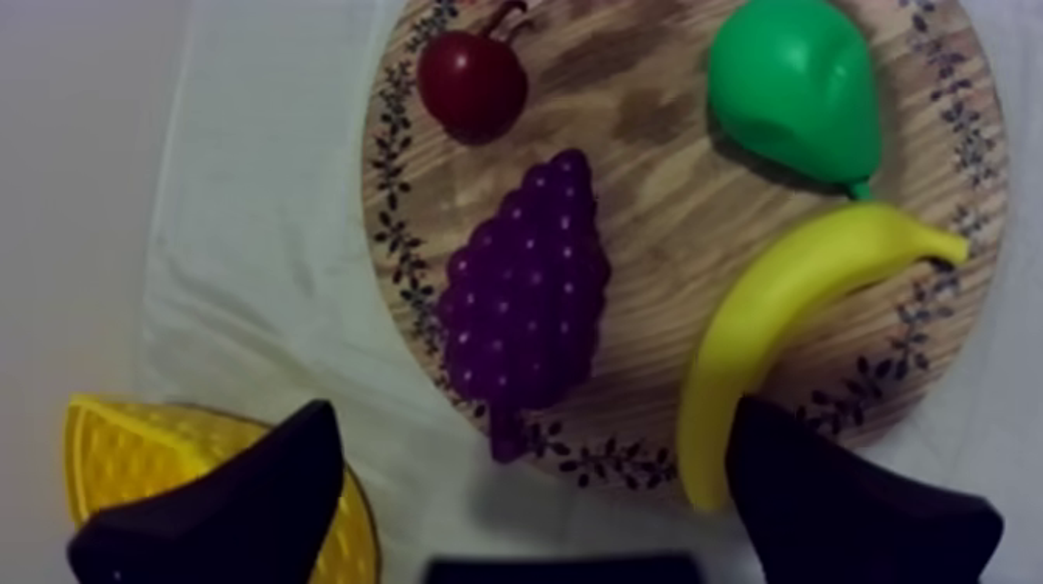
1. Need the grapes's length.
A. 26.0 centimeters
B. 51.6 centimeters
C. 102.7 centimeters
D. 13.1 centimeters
D. 13.1 centimeters
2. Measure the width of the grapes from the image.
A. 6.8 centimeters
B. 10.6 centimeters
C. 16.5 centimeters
A. 6.8 centimeters
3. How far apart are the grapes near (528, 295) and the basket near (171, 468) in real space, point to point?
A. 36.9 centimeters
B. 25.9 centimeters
A. 36.9 centimeters
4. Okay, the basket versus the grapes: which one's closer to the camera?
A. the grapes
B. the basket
A. the grapes
